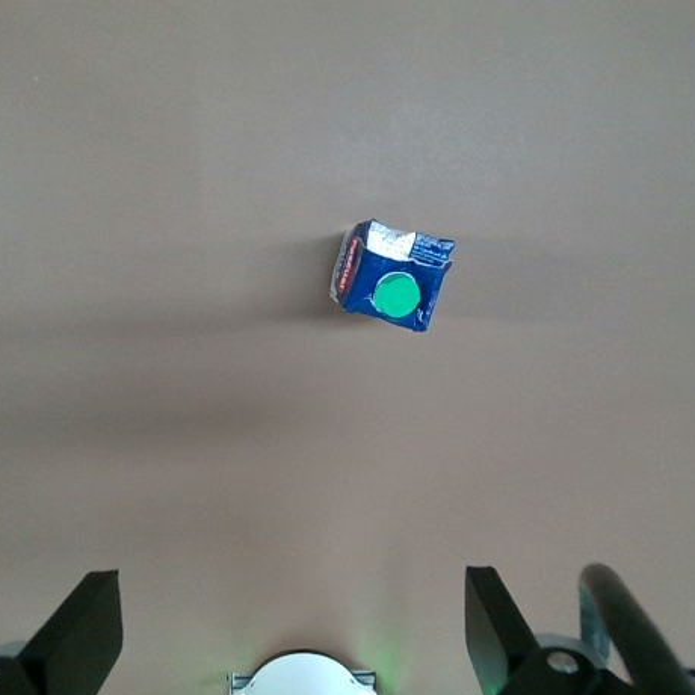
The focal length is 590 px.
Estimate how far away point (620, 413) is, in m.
0.67
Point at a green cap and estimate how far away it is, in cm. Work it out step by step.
Location: (396, 298)
Opposite edges: (387, 315), (408, 273)
Span in pixels = √((408 − 387)² + (315 − 273)²) = 47 px
Real span ≈ 3.4 cm
Depth = focal length × real span ÷ span in pixels = 590 × 3.4 ÷ 47 = 42.7 cm
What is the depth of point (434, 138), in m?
0.59
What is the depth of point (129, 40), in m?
0.56
